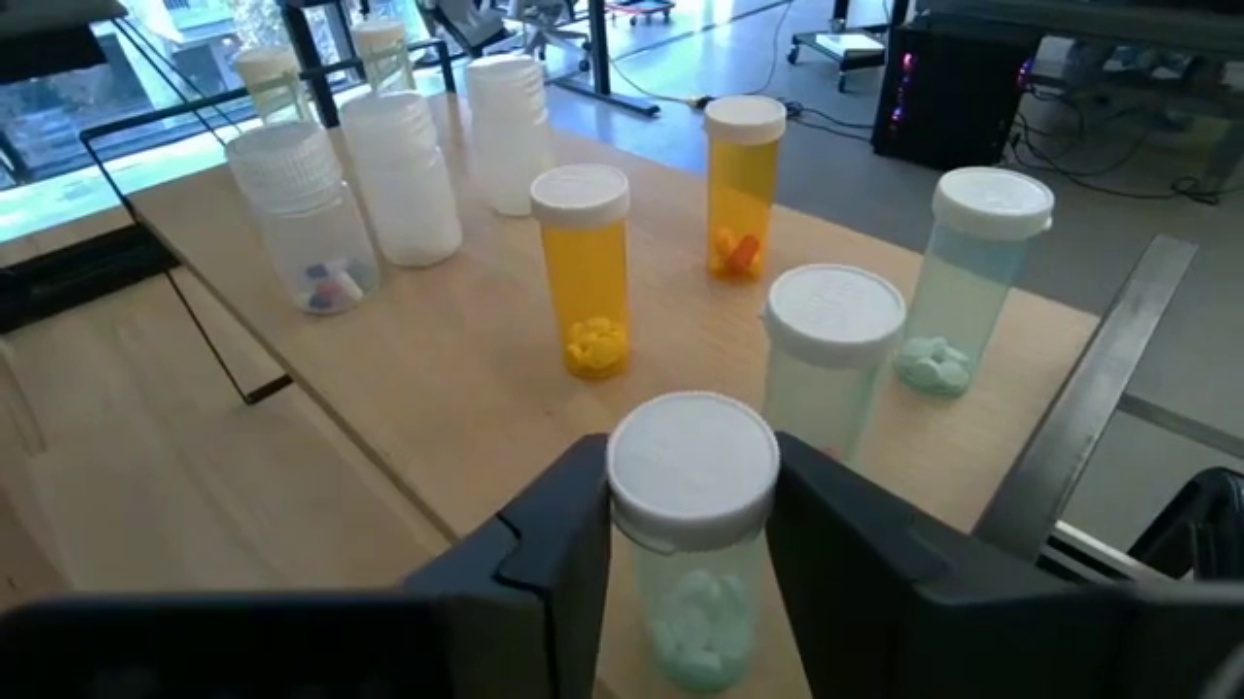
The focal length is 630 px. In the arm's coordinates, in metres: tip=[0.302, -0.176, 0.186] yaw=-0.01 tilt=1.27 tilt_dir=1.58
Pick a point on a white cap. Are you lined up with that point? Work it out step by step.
White cap: at (694, 466)
Where the gripper would land, going straight down: (694, 457)
Offset right in the picture ≈ -0.001 m
Offset up in the picture ≈ -0.013 m
Picture right, in the arm's axes = (cos(yaw), sin(yaw)) = (cos(-0.01), sin(-0.01)) = (1.000, -0.010)
Picture up, in the arm's axes = (-sin(yaw), cos(yaw)) = (0.010, 1.000)
Move = offset right × picture right + offset up × picture up = -0.001 × (1.000, -0.010) + (-0.013) × (0.010, 1.000) = (-0.001, -0.013) m
Target = tip + move = (0.302, -0.176) + (-0.001, -0.013) = (0.301, -0.189) m
Distance to move = √((-0.001)² + (-0.013)²) = 0.013 m
Lined up (within 0.02 m)? 0.013 < 0.02, so yes
